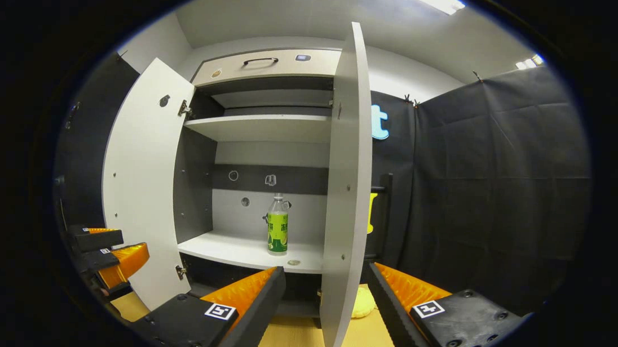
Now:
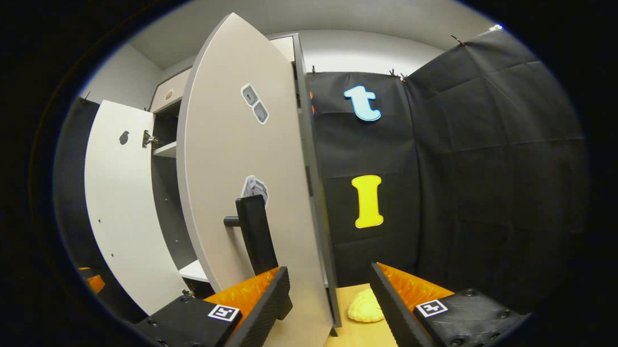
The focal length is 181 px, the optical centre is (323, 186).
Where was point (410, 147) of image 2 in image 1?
[409, 169]
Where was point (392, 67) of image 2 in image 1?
[407, 92]
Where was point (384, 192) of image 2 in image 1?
[378, 205]
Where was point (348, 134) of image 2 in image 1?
hidden
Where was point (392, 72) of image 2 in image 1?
[407, 97]
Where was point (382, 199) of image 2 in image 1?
[376, 210]
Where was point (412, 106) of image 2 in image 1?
[418, 132]
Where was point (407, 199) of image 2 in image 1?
[396, 214]
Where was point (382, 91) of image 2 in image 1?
[394, 113]
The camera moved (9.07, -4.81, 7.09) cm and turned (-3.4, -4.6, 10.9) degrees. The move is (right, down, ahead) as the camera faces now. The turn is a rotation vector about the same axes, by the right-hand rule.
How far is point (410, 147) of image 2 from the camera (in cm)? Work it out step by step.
Same point in image 1: (409, 169)
Lens distortion: too large to triangulate
Depth by eye ≈ 102.8 cm
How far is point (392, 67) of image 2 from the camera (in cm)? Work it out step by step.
Same point in image 1: (407, 92)
Lens distortion: too large to triangulate
Depth by eye ≈ 106.4 cm
